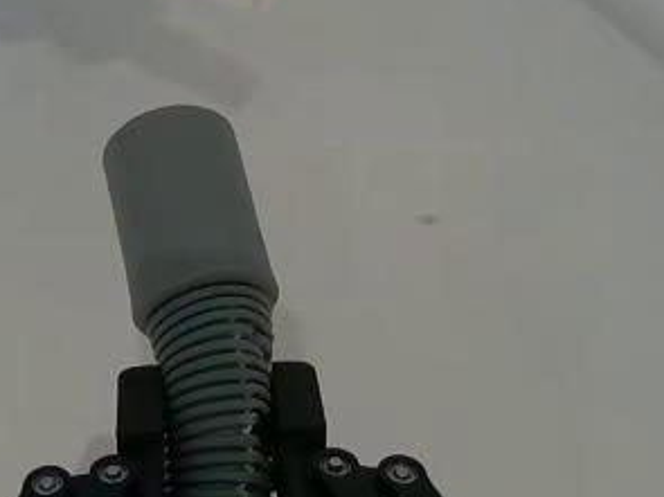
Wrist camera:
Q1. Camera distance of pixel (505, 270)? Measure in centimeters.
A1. around 29.5 centimeters

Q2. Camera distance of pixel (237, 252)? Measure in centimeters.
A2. around 16.7 centimeters

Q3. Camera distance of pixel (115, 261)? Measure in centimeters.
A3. around 26.5 centimeters

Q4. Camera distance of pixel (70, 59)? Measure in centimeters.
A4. around 31.0 centimeters

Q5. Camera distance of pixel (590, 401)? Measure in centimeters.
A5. around 27.3 centimeters

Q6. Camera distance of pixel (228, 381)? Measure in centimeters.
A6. around 16.0 centimeters

